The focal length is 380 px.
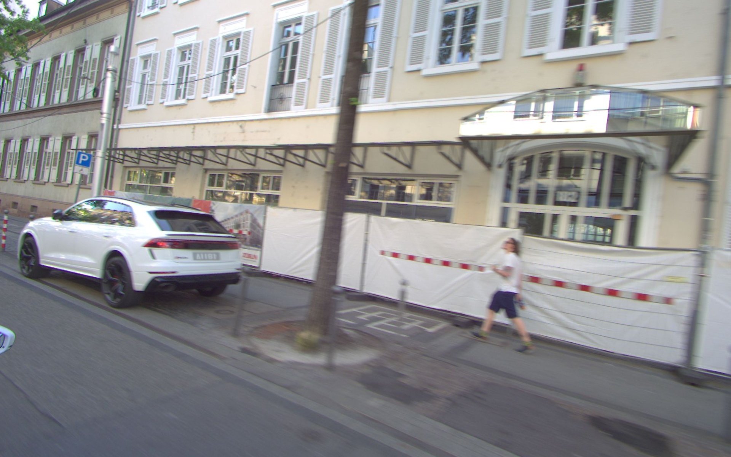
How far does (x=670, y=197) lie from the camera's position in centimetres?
675

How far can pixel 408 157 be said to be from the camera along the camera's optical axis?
31.0ft

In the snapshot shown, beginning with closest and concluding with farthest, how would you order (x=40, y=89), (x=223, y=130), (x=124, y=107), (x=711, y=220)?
(x=711, y=220) → (x=223, y=130) → (x=124, y=107) → (x=40, y=89)

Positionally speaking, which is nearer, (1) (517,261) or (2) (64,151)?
(1) (517,261)

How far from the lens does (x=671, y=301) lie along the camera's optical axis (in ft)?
19.3

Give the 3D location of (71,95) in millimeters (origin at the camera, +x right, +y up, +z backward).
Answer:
(-15758, 7388, -20049)

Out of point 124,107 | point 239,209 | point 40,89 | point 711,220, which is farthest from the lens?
point 40,89

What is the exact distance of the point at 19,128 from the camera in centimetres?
2313

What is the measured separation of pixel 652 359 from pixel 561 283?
1.72 meters

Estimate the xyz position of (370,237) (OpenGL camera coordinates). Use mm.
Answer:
(69, 35, -8893)

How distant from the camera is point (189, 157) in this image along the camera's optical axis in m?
14.1

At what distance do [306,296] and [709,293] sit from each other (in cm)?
734

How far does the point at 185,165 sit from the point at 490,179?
1130 cm

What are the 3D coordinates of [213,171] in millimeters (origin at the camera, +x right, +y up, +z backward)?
(-5571, 2323, -13569)

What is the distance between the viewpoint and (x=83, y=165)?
11.7 m

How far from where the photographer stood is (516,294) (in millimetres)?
6237

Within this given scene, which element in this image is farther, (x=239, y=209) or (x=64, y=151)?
(x=64, y=151)

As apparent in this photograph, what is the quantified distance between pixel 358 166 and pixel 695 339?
25.0ft

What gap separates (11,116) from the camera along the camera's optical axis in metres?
24.1

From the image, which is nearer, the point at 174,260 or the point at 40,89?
the point at 174,260

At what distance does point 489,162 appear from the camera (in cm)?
822

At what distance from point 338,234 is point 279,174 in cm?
737

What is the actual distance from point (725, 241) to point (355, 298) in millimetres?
6928
